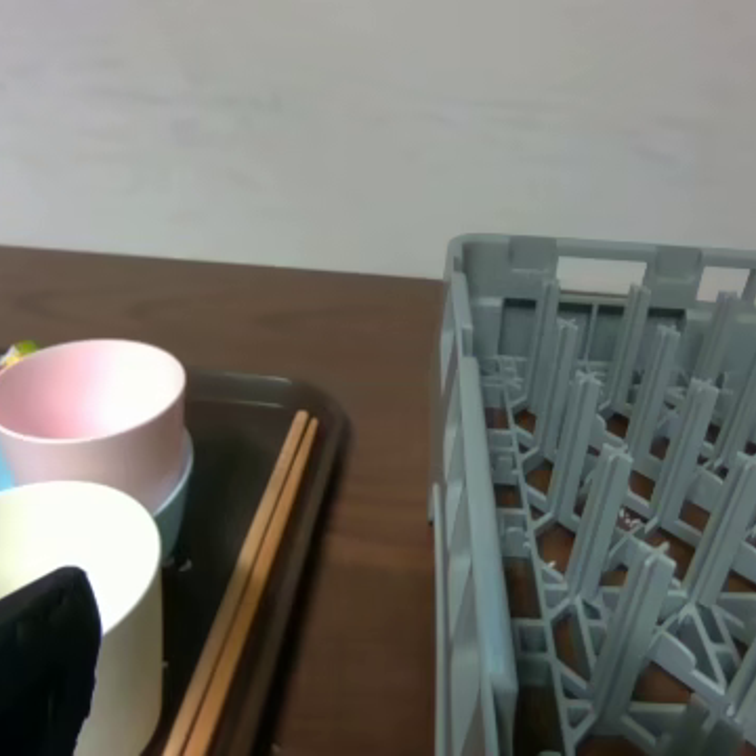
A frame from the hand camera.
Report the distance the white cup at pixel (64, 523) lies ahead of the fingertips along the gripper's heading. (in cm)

11.6

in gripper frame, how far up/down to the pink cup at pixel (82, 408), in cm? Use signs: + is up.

-6.7

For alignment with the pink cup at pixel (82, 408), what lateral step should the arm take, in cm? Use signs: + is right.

-15.1

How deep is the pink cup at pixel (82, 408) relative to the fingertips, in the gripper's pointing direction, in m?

0.195

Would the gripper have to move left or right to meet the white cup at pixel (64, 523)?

left

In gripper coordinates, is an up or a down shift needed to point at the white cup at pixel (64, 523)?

down

